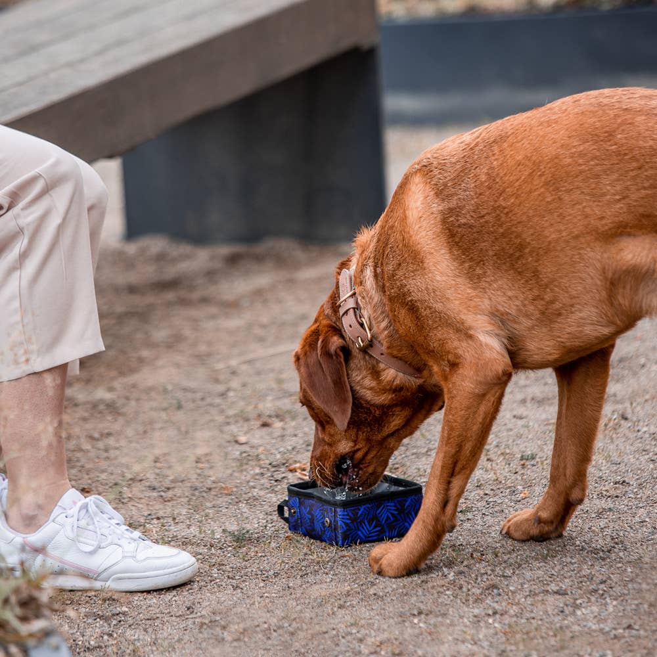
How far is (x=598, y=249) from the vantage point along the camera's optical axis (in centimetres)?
454

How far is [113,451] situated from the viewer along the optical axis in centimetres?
784

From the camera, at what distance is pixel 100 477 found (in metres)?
7.18

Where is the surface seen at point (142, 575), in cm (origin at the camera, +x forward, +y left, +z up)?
(518, 54, -72)

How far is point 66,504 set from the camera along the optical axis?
206 inches

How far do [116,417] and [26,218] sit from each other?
3783 mm

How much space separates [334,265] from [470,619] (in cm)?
925

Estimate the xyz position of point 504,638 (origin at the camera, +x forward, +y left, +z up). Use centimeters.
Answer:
(436, -43, -76)

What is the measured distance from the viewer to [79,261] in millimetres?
5270

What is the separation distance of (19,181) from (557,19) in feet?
60.2

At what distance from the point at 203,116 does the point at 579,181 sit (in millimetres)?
11386

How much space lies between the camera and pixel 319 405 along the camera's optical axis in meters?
5.55

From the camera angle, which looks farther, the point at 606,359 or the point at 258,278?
the point at 258,278

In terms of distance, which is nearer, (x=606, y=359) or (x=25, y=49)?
(x=606, y=359)

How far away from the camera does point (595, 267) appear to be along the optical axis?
456cm

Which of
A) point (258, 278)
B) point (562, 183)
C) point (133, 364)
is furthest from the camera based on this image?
point (258, 278)

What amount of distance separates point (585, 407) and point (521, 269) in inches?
33.5

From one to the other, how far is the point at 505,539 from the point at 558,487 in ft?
0.91

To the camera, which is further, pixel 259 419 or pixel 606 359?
pixel 259 419

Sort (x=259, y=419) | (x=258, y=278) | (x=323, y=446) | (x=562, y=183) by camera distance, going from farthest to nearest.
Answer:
(x=258, y=278), (x=259, y=419), (x=323, y=446), (x=562, y=183)

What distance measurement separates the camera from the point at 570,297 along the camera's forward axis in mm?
4664

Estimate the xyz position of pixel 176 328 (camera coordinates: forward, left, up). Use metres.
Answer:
(11.85, 1.01, 0.00)

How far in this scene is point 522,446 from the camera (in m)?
7.11
